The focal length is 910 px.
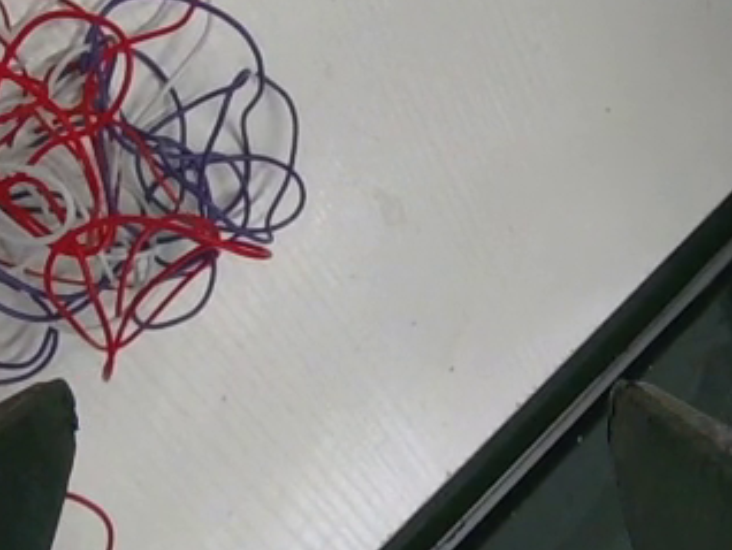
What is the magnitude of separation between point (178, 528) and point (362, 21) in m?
0.196

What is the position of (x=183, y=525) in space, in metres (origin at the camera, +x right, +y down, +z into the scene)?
(-0.067, 0.091, 0.325)

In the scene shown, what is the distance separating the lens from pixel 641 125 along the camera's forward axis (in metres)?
0.418

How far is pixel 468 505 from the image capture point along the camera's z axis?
1.315 feet

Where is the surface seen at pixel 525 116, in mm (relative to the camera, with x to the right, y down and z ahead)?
(67, -66, 380)

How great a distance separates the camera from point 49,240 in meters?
0.279

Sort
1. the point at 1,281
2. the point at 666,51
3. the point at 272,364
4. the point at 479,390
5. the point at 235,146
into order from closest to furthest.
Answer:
1. the point at 1,281
2. the point at 235,146
3. the point at 272,364
4. the point at 479,390
5. the point at 666,51

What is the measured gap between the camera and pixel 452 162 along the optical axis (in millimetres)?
364

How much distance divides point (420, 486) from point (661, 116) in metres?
0.205

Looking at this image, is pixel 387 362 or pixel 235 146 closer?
pixel 235 146

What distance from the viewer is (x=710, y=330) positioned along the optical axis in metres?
0.463

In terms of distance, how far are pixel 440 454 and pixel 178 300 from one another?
13.9cm

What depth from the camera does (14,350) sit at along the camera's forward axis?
28.4 centimetres

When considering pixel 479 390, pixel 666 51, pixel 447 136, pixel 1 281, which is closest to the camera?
pixel 1 281

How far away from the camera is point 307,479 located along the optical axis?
350mm

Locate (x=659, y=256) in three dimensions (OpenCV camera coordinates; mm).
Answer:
(142, -9, 439)

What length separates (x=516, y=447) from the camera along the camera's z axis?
41.1 centimetres

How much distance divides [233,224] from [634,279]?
0.210 meters

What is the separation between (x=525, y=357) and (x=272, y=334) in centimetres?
12.7

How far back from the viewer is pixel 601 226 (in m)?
0.415

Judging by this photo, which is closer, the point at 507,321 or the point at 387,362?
the point at 387,362

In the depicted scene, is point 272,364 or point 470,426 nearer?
point 272,364

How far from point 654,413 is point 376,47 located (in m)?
0.237
